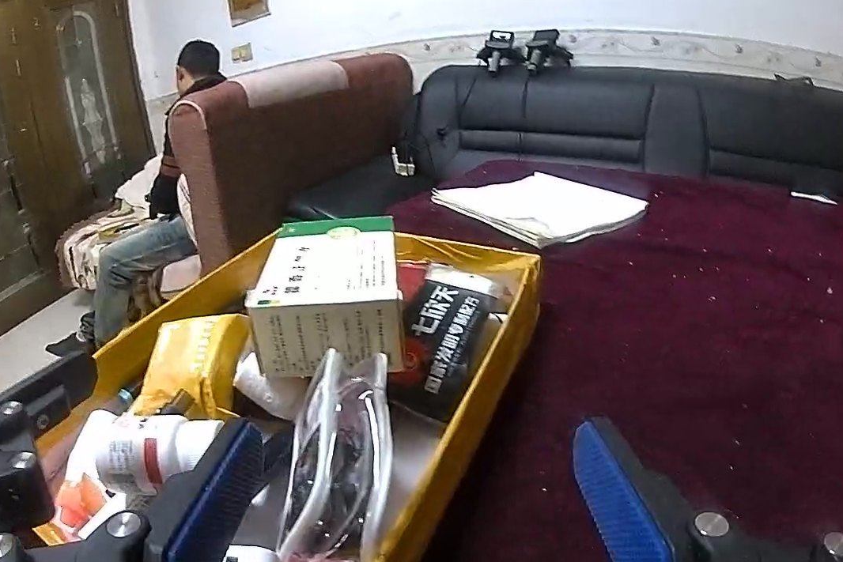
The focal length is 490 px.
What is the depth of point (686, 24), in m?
1.239
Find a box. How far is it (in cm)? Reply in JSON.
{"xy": [323, 290], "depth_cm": 22.7}
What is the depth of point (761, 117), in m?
1.088
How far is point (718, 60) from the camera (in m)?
1.238
